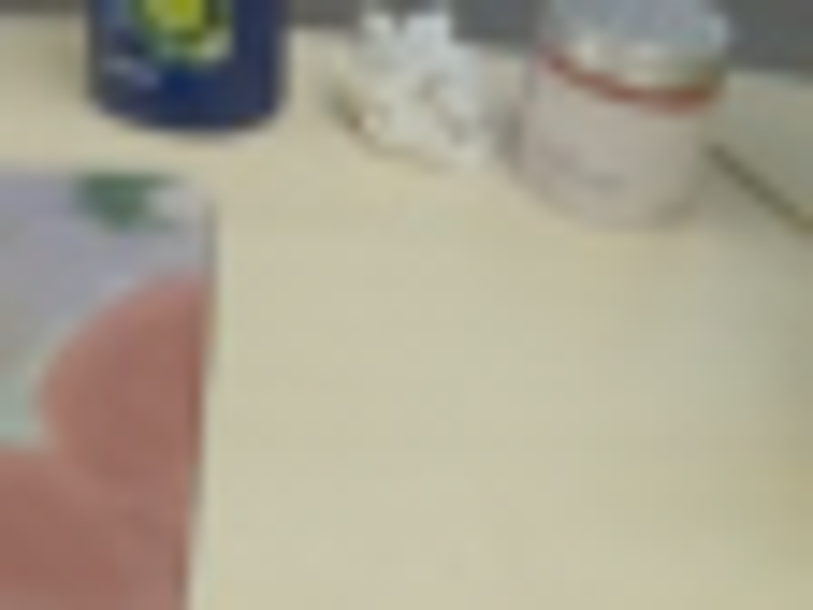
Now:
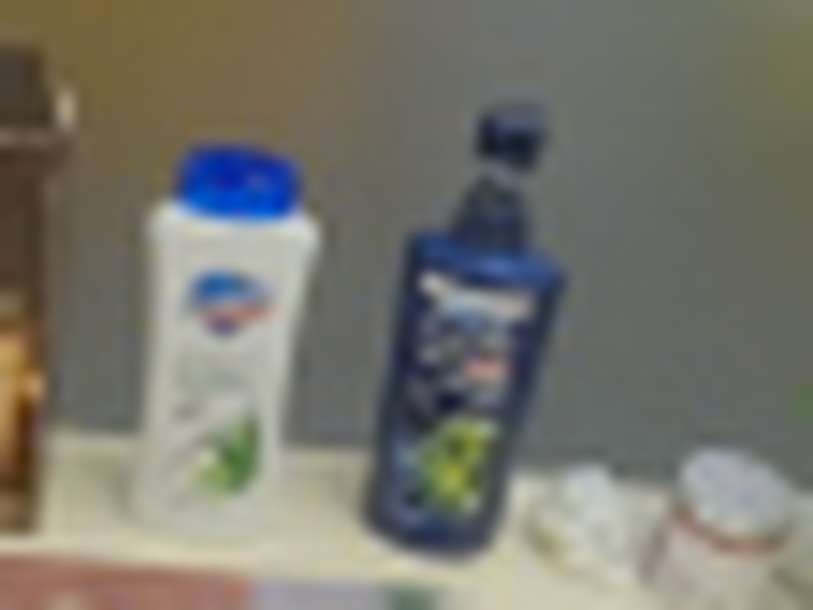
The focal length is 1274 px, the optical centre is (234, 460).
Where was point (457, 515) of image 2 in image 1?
[201, 66]
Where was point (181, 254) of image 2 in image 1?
out of view
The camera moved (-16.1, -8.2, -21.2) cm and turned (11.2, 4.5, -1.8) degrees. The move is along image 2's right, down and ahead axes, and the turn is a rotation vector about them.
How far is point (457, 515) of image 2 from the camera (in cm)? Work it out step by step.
Same point in image 1: (201, 66)
Lens distortion: too large to triangulate
Depth ≈ 66.2 cm
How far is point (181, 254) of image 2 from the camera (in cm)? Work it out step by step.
Same point in image 1: out of view, so can't triangulate
Depth ≈ 58.8 cm
